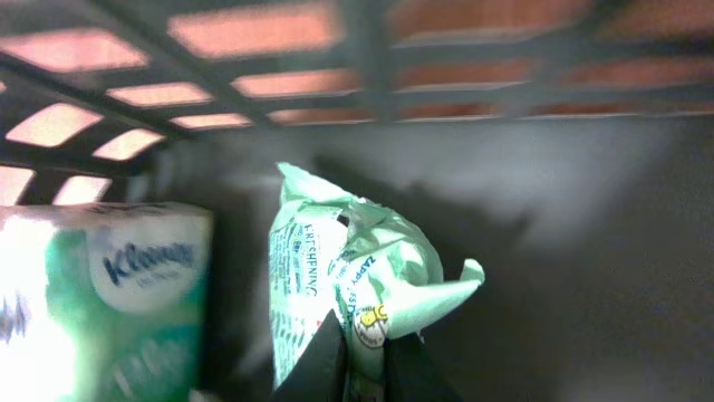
**How far does the camera sit from the point at (173, 182) in centimetres?**
About 13.3cm.

**How far does the camera sit from the point at (89, 275) in centimetres?**
About 8.4cm.

**How far does the camera sit from the point at (84, 233) in centimetres?**
About 8.2cm.

